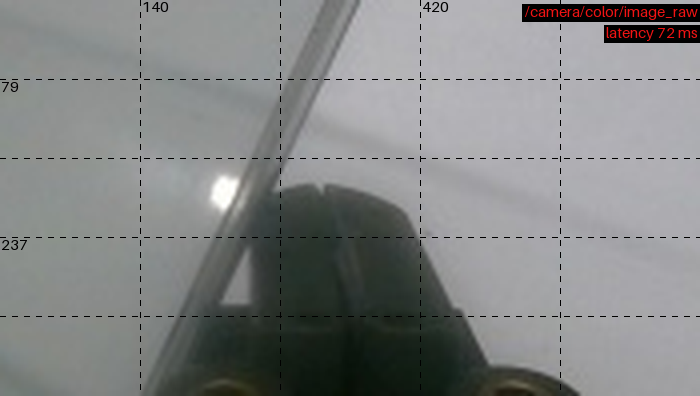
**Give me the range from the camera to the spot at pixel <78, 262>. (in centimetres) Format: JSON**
{"result_cm": 17.7}

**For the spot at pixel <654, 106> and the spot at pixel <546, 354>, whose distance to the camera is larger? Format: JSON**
{"result": "spot at pixel <654, 106>"}

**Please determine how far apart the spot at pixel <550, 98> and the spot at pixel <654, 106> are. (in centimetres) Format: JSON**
{"result_cm": 2.2}

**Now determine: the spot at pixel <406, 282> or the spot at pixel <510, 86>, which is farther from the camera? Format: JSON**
{"result": "spot at pixel <510, 86>"}

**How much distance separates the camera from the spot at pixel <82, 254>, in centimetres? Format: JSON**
{"result_cm": 17.8}

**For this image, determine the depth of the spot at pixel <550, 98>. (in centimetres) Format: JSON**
{"result_cm": 20.4}

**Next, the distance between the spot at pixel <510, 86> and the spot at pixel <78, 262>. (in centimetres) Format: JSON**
{"result_cm": 10.6}

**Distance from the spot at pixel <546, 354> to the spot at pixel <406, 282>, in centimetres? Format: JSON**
{"result_cm": 7.7}

